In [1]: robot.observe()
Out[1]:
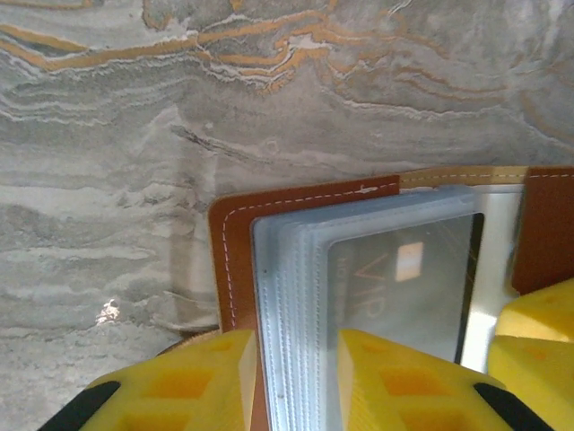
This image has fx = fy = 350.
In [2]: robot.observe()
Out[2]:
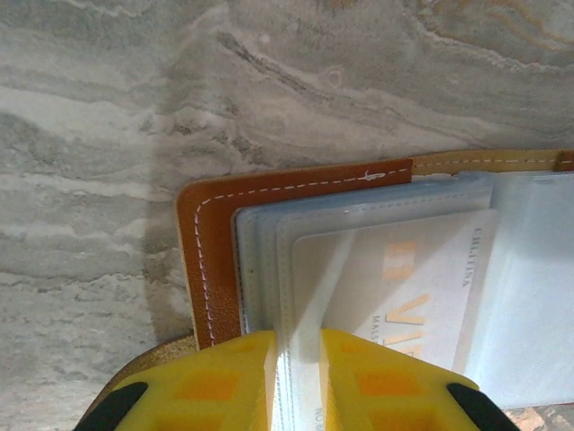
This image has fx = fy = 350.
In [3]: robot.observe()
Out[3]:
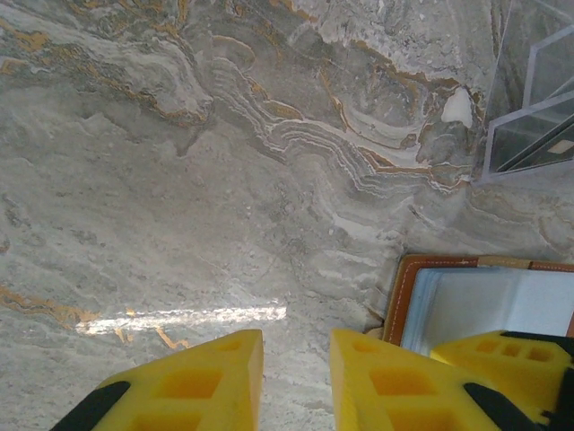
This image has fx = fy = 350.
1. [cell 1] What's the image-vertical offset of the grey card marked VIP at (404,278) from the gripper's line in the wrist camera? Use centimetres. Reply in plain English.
Seen from the wrist camera, the grey card marked VIP at (404,278) sits off the gripper axis vertically, at 1.2 cm up.
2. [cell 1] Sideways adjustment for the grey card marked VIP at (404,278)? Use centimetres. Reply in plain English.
The side offset from the fingertips to the grey card marked VIP at (404,278) works out to 3.1 cm to the right.
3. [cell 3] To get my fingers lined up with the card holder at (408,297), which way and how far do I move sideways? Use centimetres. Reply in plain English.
The side-to-side move that centers the gripper on the card holder at (408,297) is 5.9 cm to the right.
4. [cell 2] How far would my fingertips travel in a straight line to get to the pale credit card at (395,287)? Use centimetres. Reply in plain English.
Distance from the fingertips to the pale credit card at (395,287): 3.0 cm.
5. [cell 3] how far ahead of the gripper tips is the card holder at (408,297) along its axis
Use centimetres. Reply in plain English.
Along the gripper's pointing direction, the card holder at (408,297) lies ahead of the fingertips by 8.0 cm.
